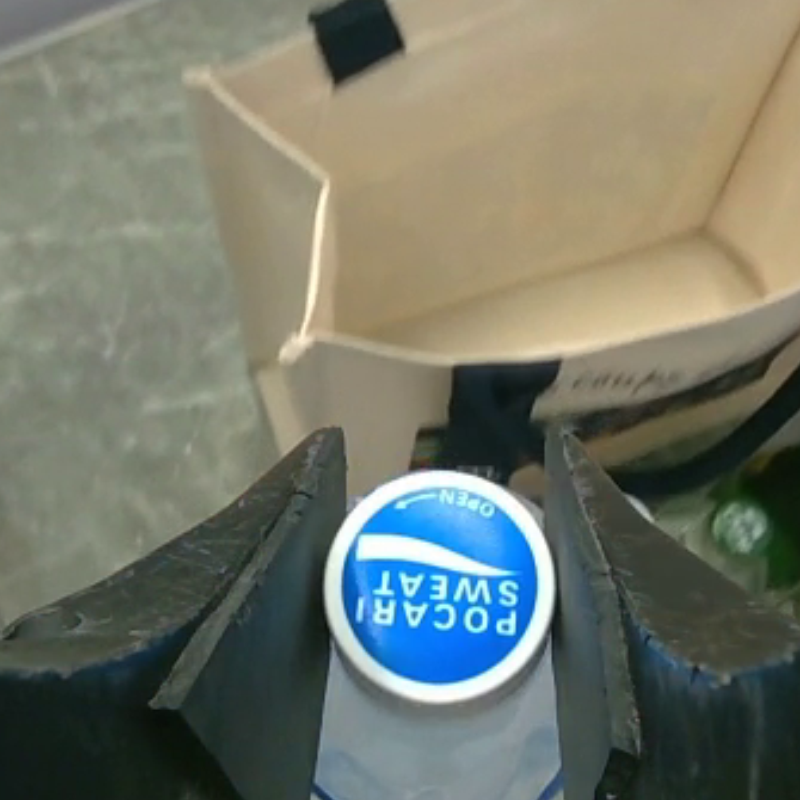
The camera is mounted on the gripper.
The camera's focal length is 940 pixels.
**I'd like to know which is nearer the camera: the black strap at column 359, row 37 or the bag at column 579, row 180.**
the black strap

**Jaw opening for the blue label at column 440, row 579? (in inches) Roughly is fine.**
about 1 inch

**How much distance separates the camera from the blue label at column 440, row 579? (in inches) Roughly is fine.**
about 5 inches

